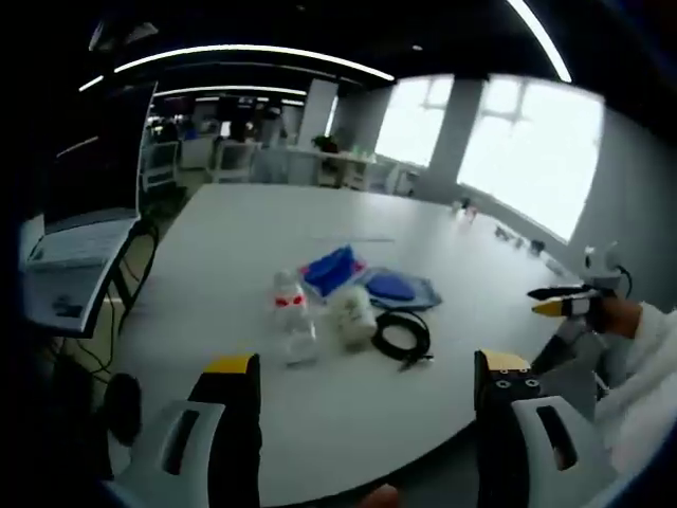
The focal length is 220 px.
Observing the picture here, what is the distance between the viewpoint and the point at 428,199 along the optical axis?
3229mm

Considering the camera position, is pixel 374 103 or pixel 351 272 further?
pixel 374 103

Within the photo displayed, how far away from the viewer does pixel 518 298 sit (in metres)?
0.609

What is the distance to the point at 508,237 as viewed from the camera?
51.63 inches

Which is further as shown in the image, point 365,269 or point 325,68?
point 325,68

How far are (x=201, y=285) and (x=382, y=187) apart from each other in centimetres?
315.4

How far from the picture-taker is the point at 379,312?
1.412 ft

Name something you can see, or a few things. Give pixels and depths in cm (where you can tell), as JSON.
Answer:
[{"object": "clear bag", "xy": [400, 288]}, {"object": "blue packet", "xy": [330, 270], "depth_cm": 44.9}, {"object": "white table", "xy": [244, 233], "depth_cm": 57.0}, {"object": "white roll", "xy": [354, 311], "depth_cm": 33.9}, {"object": "red label", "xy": [284, 302], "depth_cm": 32.0}, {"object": "white sleeve", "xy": [651, 360]}]

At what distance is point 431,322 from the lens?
437 mm

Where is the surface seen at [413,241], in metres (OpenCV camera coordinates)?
(0.191, -0.065, 0.792)

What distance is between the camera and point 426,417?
251mm

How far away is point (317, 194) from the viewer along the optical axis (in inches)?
41.20

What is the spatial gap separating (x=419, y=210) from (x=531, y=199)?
1.766 meters

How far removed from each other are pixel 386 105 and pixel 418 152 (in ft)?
5.377

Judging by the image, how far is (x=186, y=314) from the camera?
0.292m

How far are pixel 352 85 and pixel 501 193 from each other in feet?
15.863

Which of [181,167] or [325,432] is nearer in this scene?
[325,432]

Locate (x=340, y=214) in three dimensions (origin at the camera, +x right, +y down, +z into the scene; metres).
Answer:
(-0.077, -0.178, 0.864)
